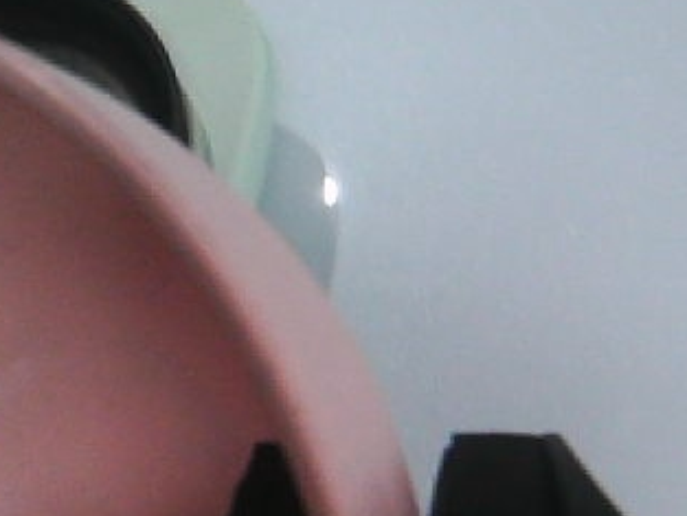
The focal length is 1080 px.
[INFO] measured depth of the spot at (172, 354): 146 millimetres
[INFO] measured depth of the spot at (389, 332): 363 millimetres
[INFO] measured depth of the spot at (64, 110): 102 millimetres
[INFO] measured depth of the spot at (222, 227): 126 millimetres
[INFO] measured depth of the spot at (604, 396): 341 millimetres
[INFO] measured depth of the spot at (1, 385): 155 millimetres
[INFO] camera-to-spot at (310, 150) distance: 397 millimetres
